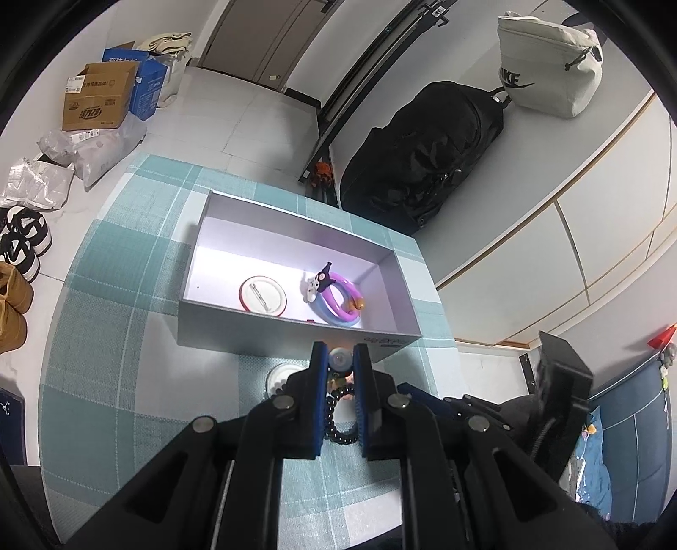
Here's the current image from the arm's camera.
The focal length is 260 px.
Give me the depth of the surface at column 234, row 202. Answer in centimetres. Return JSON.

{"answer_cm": 17.9}

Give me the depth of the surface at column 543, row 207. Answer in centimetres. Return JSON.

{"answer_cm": 36.7}

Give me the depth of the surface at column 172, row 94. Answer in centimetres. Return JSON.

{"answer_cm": 92.6}

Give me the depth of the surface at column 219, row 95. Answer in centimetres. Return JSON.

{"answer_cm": 126.3}

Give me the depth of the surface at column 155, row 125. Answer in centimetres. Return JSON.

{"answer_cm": 81.0}

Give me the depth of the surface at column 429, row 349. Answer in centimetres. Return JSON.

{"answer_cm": 30.3}

